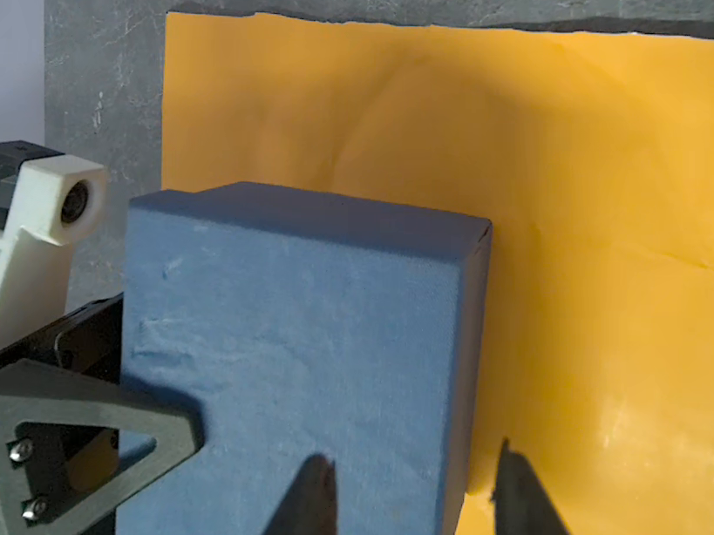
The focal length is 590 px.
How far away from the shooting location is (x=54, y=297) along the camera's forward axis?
11.43 inches

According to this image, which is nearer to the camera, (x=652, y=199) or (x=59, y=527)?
(x=652, y=199)

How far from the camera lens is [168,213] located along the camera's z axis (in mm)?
221

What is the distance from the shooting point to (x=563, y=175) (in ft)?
0.739

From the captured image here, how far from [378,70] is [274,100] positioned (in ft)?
0.305

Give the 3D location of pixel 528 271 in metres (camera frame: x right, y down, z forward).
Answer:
(0.074, 0.001, 0.246)

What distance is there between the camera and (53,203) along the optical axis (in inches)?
10.15

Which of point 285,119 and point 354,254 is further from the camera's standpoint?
point 285,119

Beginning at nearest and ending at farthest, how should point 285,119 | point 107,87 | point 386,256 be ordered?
point 386,256 < point 285,119 < point 107,87

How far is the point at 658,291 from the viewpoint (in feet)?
0.683

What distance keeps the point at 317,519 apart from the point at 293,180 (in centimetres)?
28.4

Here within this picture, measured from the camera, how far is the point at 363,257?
19.9cm

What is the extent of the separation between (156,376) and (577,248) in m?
0.168

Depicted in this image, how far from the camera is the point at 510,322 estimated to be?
0.259 meters

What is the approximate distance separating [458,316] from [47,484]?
172 mm

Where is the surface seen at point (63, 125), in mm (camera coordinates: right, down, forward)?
(-307, -144, 637)

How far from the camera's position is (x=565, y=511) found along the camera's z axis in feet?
0.840

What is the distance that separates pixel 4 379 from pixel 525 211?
0.695 ft

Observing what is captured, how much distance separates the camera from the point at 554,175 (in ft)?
0.750

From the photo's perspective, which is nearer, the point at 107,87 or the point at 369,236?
the point at 369,236

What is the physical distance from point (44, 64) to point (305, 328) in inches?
23.54

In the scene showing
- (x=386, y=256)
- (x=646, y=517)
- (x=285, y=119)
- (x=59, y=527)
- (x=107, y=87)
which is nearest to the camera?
(x=386, y=256)

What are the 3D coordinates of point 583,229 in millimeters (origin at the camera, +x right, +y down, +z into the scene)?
(90, -14, 224)
